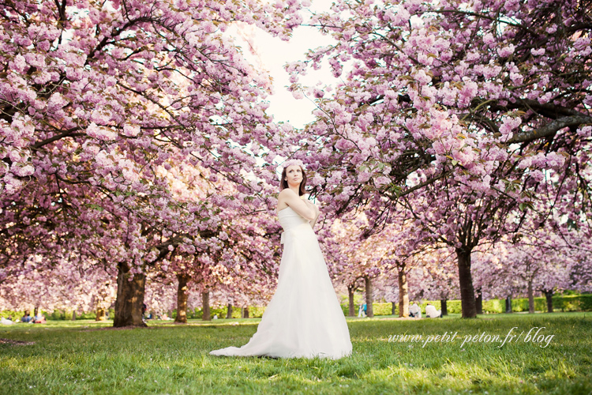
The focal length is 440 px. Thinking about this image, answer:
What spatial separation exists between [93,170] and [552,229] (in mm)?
10682

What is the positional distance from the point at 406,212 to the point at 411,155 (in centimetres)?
436

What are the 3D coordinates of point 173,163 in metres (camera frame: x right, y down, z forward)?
(-3.17, -0.89, 11.46)

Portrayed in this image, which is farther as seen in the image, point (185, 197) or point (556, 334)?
point (185, 197)

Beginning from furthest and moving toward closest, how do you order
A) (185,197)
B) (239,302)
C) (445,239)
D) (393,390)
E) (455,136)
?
(239,302) > (185,197) > (445,239) > (455,136) > (393,390)

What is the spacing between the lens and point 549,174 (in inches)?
339

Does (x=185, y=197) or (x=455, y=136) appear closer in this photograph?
(x=455, y=136)

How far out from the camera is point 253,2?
7.56 meters

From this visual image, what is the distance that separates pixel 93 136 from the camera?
5.70 m

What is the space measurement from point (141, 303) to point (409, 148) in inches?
518

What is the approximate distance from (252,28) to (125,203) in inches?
296

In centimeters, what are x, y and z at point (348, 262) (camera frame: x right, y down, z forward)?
(286, 354, 2419)

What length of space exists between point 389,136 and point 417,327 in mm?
6420

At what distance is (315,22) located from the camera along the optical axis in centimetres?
818

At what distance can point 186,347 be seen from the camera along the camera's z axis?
6.43m

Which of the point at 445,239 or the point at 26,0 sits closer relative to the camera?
the point at 26,0

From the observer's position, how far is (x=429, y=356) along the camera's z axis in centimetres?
438

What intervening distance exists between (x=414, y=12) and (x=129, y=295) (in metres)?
13.5

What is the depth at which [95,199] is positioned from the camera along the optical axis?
428 inches

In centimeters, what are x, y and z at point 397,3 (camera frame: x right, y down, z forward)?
(171, -327, 749)

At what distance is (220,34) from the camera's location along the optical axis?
22.3 ft

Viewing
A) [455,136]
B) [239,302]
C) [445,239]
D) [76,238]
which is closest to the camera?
[455,136]

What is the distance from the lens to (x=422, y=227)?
1089 centimetres
